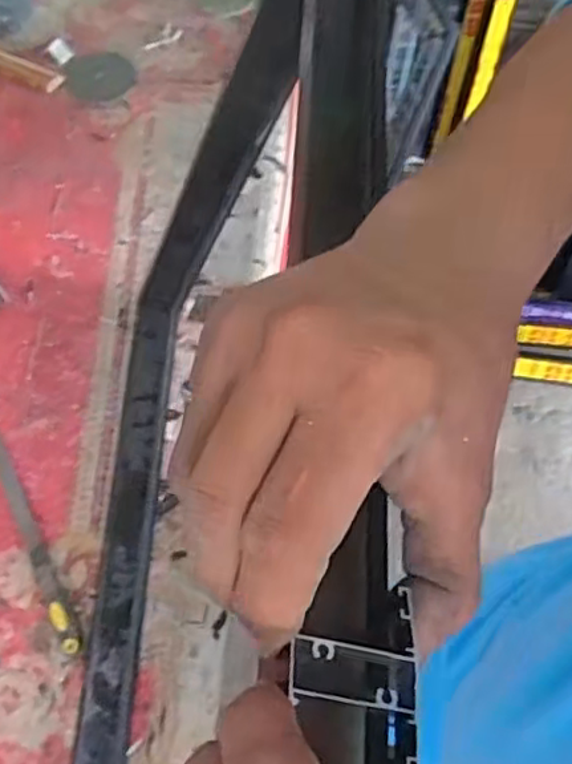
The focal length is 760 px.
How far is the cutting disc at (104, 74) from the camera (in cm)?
92.6
